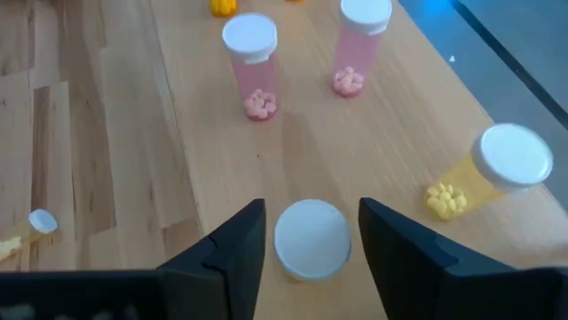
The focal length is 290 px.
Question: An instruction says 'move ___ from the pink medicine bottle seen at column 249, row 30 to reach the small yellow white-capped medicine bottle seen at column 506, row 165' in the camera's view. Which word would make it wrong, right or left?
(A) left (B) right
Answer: A

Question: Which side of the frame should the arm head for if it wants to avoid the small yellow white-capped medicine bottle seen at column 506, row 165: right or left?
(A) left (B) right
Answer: A

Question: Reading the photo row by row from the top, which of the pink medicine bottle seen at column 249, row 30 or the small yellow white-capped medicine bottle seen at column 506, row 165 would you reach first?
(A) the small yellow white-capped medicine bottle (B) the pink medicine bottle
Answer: B

